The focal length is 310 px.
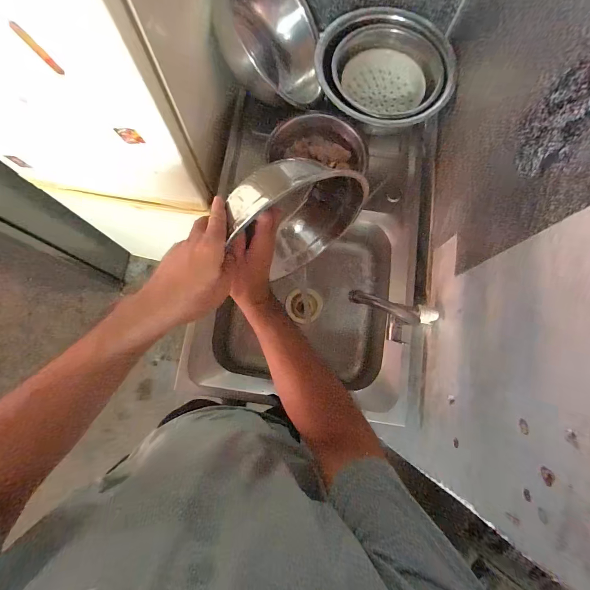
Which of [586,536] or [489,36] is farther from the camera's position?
[489,36]

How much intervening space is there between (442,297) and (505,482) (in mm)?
341

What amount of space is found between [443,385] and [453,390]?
0.04 meters

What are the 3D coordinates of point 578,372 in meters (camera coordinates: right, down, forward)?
(0.299, 0.082, 0.328)

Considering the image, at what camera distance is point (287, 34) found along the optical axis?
2.587ft

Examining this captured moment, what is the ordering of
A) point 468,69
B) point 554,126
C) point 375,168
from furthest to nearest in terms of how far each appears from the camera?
point 375,168, point 468,69, point 554,126

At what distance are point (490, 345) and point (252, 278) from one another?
37.7 cm

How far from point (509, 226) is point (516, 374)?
220mm

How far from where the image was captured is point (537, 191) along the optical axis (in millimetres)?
423

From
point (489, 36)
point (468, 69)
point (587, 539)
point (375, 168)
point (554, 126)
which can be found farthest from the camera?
point (375, 168)

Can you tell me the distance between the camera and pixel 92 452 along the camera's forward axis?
1322mm

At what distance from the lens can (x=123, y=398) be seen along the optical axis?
1.42m

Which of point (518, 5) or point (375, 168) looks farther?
point (375, 168)

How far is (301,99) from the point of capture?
0.82 metres

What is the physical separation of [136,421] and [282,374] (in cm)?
129.2

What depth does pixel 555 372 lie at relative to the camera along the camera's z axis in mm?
352

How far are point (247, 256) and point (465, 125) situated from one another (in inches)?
24.11

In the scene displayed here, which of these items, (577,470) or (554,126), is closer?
(577,470)

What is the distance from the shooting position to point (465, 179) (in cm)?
64.7

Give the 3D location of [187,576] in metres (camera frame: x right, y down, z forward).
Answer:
(-0.074, 0.194, 0.215)

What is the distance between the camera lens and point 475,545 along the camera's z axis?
41.4 centimetres

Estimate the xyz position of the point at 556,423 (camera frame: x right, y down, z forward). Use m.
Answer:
(0.286, 0.141, 0.340)

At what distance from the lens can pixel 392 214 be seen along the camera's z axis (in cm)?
78.2
